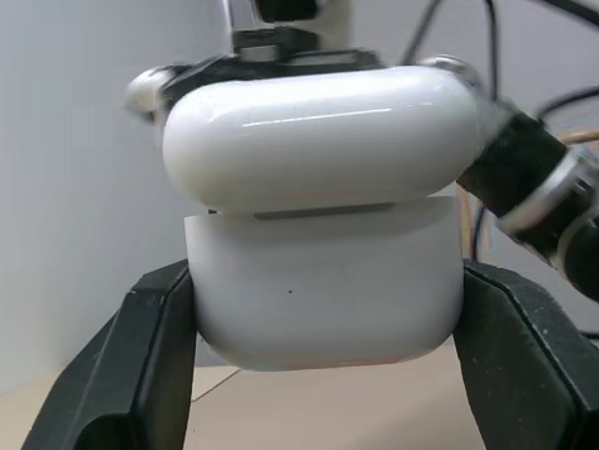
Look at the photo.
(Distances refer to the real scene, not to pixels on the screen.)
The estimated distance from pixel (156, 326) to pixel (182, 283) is 15 millimetres.
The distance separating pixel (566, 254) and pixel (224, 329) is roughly 258 millimetres.
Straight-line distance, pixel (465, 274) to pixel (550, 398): 33 millimetres.
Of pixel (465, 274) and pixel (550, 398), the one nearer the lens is pixel (550, 398).
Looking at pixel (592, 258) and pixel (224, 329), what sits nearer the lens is pixel (224, 329).
